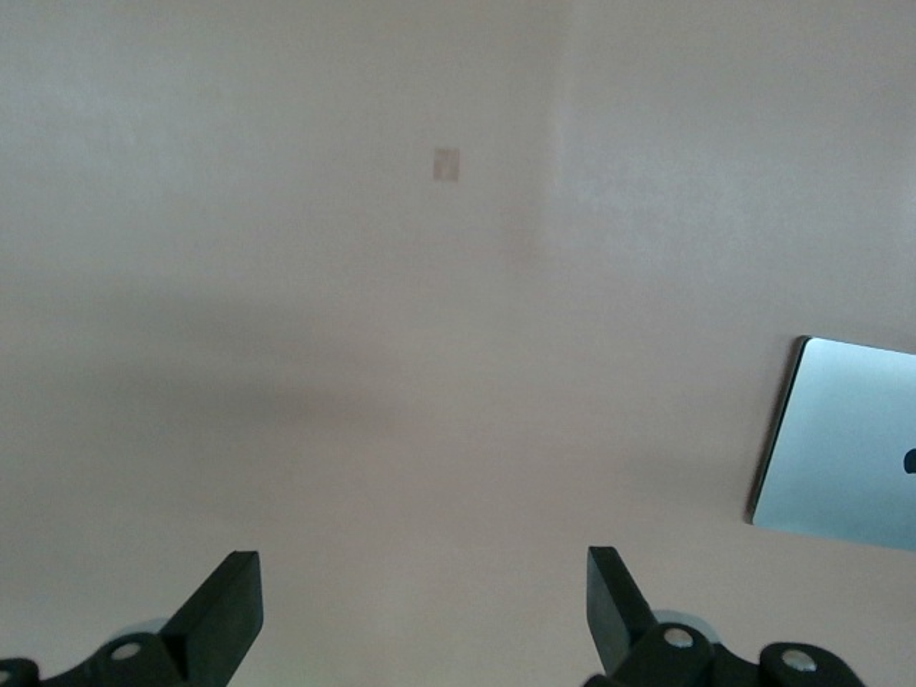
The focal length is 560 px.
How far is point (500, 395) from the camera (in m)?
0.560
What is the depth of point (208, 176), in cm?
51.4
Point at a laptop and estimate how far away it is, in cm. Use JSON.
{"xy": [837, 475], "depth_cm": 58.0}
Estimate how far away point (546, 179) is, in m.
0.521
